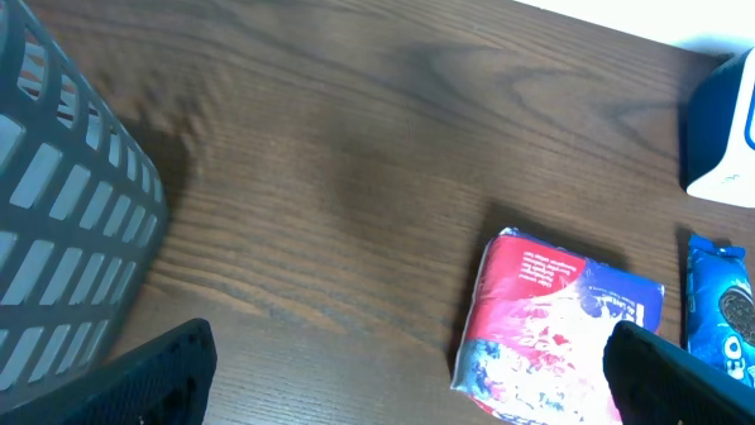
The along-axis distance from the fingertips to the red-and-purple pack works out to 15.3 centimetres.
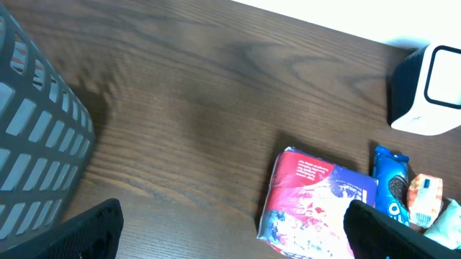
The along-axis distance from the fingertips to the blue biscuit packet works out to 21.0 centimetres.
